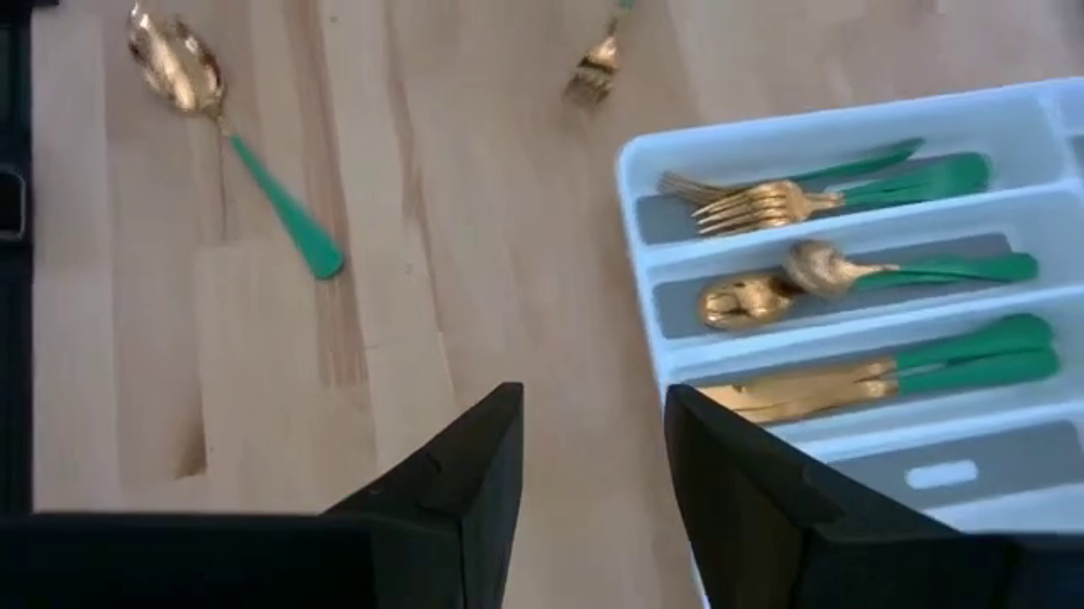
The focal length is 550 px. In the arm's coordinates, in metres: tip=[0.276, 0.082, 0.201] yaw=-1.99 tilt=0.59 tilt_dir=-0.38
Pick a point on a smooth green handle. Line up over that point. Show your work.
Smooth green handle: at (317, 247)
Where the gripper would land: (571, 424)
Error right in the image ~ -0.152 m
Error up in the image ~ 0.102 m
Image right, in the arm's axes = (cos(yaw), sin(yaw)) = (cos(-1.99), sin(-1.99)) = (-0.407, -0.913)
Image up, in the arm's axes = (-sin(yaw), cos(yaw)) = (0.913, -0.407)
Move = error right * image right + error up * image up = -0.152 * (-0.407, -0.913) + 0.102 * (0.913, -0.407) = (0.155, 0.097) m
Target = tip + move = (0.276, 0.082) + (0.155, 0.097) = (0.431, 0.179) m
Length of the move = sqrt(0.155**2 + 0.097**2) = 0.183 m
Lined up already (within 0.02 m)? 0.183 >= 0.02, so no
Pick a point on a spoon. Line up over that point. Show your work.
Spoon: at (182, 73)
Where the gripper would land: (571, 424)
Error right in the image ~ -0.240 m
Error up in the image ~ 0.209 m
Image right, in the arm's axes = (cos(yaw), sin(yaw)) = (cos(-1.99), sin(-1.99)) = (-0.407, -0.913)
Image up, in the arm's axes = (-sin(yaw), cos(yaw)) = (0.913, -0.407)
Move = error right * image right + error up * image up = -0.240 * (-0.407, -0.913) + 0.209 * (0.913, -0.407) = (0.288, 0.134) m
Target = tip + move = (0.276, 0.082) + (0.288, 0.134) = (0.564, 0.216) m
Length of the move = sqrt(0.288**2 + 0.134**2) = 0.318 m
Lined up already (within 0.02 m)? 0.318 >= 0.02, so no
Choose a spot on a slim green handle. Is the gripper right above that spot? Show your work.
Slim green handle: at (1013, 268)
Where the gripper would land: (571, 424)
Error right in the image ~ 0.270 m
Error up in the image ~ 0.095 m
Image right, in the arm's axes = (cos(yaw), sin(yaw)) = (cos(-1.99), sin(-1.99)) = (-0.407, -0.913)
Image up, in the arm's axes = (-sin(yaw), cos(yaw)) = (0.913, -0.407)
Move = error right * image right + error up * image up = 0.270 * (-0.407, -0.913) + 0.095 * (0.913, -0.407) = (-0.023, -0.285) m
Target = tip + move = (0.276, 0.082) + (-0.023, -0.285) = (0.253, -0.203) m
Length of the move = sqrt((-0.023)**2 + (-0.285)**2) = 0.286 m
Lined up (within 0.02 m)? 0.286 >= 0.02, so no
